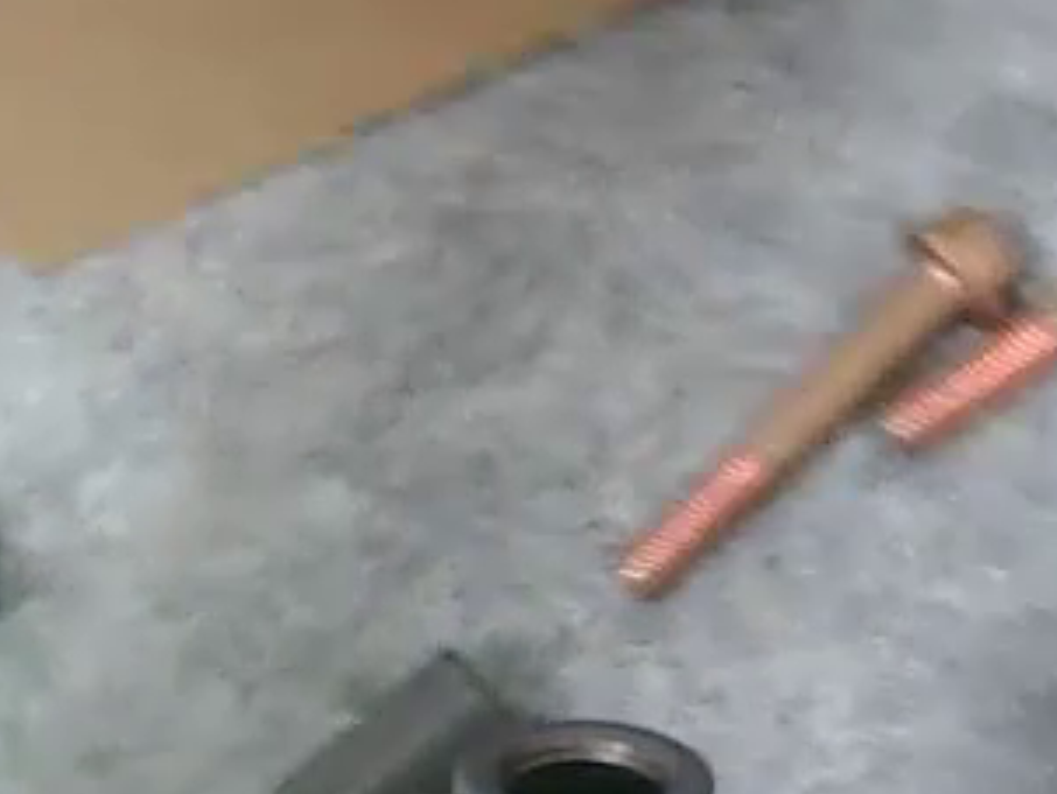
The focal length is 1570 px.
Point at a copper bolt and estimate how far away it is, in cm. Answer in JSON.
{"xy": [964, 271], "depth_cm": 22.8}
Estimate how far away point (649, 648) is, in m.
0.237
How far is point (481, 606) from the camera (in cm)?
24.7
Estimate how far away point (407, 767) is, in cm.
22.5
